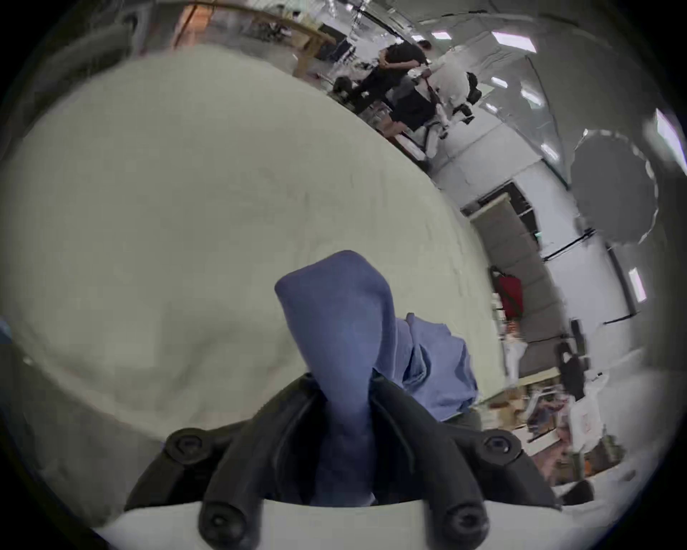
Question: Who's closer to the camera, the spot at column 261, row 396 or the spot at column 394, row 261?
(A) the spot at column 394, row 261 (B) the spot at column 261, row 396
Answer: B

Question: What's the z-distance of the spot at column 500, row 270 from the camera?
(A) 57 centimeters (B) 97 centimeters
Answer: B

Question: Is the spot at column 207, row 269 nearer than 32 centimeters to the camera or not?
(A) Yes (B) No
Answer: A

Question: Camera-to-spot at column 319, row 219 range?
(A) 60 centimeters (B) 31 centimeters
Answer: B

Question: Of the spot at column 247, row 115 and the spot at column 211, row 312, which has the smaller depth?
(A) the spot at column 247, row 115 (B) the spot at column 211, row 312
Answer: B

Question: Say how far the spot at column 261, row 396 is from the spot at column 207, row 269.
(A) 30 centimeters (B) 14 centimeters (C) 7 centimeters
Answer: B

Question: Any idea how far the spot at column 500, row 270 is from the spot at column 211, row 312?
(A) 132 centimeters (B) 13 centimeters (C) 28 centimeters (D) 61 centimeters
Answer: A

